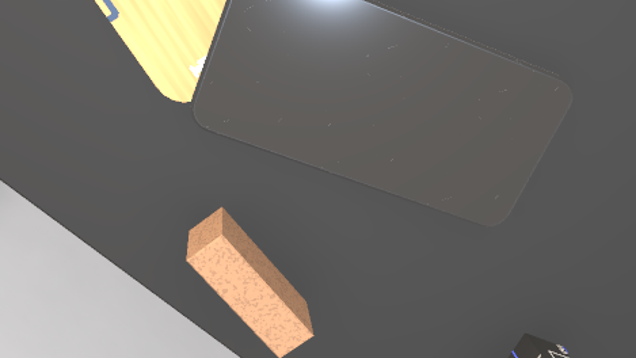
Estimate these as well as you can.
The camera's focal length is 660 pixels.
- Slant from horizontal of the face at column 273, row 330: 0°
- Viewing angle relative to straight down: 23°
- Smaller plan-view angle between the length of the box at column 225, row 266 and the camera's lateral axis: 54°
